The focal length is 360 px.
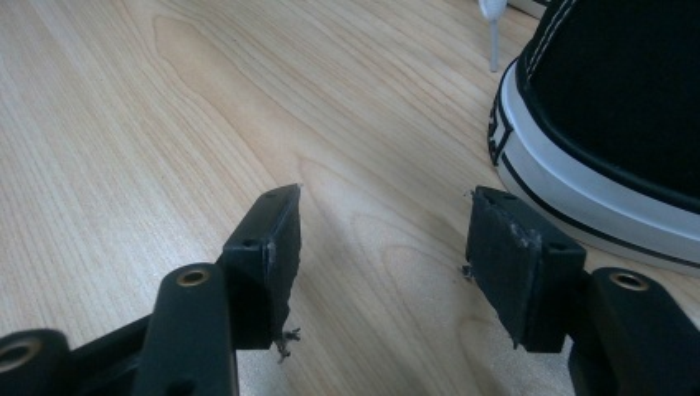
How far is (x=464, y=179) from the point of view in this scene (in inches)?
4.74

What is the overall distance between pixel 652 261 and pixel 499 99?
0.060 metres

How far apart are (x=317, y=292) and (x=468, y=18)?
0.135 m

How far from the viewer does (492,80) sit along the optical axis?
0.459ft

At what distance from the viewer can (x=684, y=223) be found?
7.8 cm

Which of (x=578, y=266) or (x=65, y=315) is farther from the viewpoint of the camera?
(x=65, y=315)

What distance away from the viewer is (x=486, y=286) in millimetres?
85

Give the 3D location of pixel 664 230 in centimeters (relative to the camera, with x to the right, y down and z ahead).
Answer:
(7.2, 0.8, 8.1)

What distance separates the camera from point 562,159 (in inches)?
3.40

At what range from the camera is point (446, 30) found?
0.156m

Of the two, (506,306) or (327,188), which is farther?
(327,188)

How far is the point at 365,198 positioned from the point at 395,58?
6.8cm

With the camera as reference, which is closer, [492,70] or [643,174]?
[643,174]

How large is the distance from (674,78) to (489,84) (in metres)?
0.076

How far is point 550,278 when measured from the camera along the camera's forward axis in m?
0.065

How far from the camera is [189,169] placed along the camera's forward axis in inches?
5.32

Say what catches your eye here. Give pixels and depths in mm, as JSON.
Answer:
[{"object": "black-and-white sneaker", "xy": [613, 108], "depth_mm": 75}]

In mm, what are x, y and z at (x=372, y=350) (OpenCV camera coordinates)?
(6, 42, 98)
